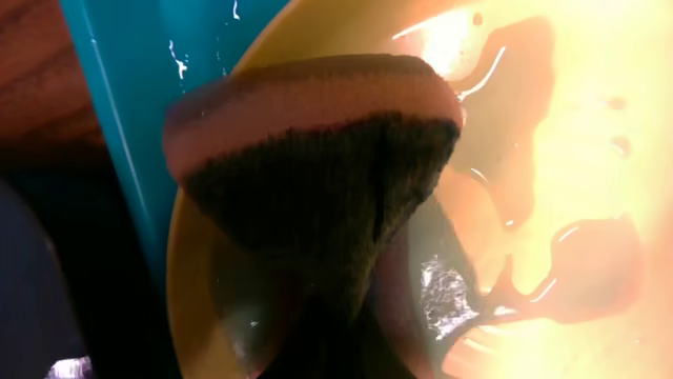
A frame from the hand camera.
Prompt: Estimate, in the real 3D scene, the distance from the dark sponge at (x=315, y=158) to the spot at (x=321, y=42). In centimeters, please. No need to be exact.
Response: Around 3 cm

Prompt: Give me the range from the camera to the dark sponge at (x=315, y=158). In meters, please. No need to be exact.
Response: Around 0.07 m

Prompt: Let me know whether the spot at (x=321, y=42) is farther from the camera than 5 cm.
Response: Yes

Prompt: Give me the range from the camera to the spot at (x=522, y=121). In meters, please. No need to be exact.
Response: Around 0.08 m

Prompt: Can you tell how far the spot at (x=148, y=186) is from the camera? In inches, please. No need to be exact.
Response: Around 3 in

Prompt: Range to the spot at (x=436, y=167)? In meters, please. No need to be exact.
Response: Around 0.08 m

